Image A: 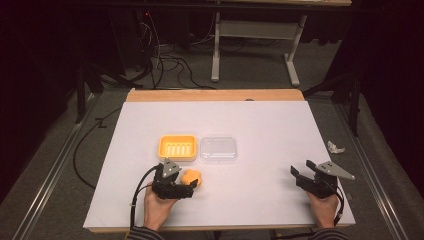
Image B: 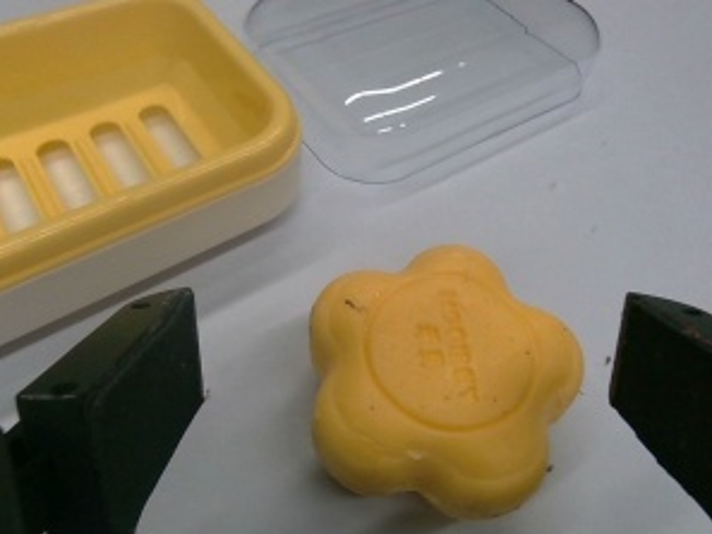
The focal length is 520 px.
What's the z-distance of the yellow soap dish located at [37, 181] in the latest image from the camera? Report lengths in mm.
Roughly 162 millimeters.
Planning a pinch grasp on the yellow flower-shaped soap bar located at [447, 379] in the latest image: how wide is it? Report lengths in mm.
Roughly 58 millimeters.
